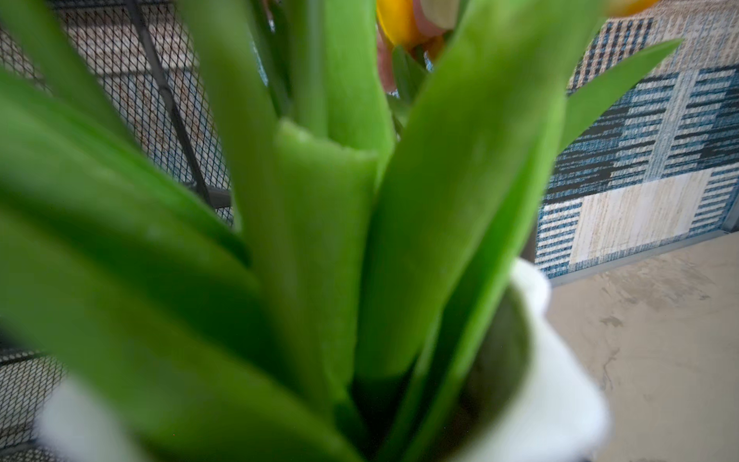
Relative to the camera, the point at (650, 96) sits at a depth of 0.368 meters.
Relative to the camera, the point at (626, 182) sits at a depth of 0.420 meters.
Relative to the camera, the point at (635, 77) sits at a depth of 0.125 meters.
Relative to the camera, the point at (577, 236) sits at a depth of 0.436 meters.
